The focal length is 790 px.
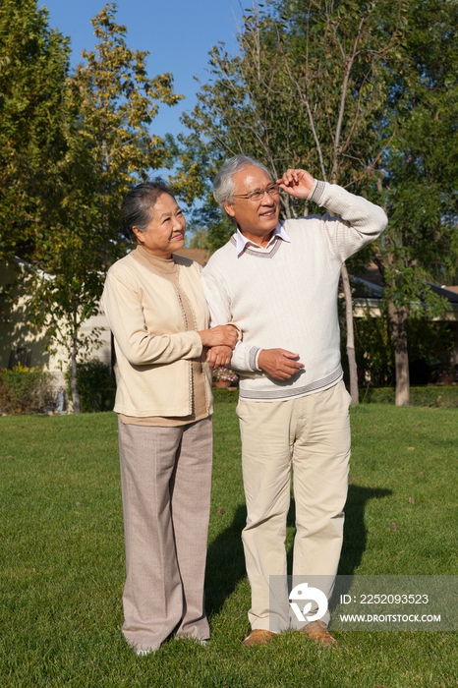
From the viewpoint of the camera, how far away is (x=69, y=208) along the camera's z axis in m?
18.7

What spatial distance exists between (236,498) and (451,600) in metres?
3.21

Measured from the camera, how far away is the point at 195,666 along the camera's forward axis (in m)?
3.90

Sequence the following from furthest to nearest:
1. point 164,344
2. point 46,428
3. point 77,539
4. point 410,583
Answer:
point 46,428 > point 77,539 > point 410,583 > point 164,344

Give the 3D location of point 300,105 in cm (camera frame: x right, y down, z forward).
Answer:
(164, -550, 1817)

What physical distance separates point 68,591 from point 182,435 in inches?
65.6

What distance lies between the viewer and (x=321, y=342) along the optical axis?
14.1 ft

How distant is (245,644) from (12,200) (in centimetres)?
1696

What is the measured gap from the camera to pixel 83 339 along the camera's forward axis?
22531 mm

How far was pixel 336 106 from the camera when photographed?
1827 centimetres

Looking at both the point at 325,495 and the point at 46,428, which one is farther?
the point at 46,428

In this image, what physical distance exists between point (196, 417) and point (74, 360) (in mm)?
15908

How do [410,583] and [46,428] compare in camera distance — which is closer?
[410,583]

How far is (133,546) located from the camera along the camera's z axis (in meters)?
4.20

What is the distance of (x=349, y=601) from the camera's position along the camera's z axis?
4949 millimetres

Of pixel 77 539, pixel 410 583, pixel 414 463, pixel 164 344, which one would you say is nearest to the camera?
pixel 164 344

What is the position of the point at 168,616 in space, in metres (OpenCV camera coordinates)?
(-0.32, 1.46, 4.22)

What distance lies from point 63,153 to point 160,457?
17.3 m

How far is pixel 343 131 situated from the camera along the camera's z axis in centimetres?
1855

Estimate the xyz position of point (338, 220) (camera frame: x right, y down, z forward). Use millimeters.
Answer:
(617, -694, 4434)

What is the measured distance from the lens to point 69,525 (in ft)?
22.8

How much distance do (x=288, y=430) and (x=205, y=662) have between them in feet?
4.13

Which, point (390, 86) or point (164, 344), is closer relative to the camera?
point (164, 344)
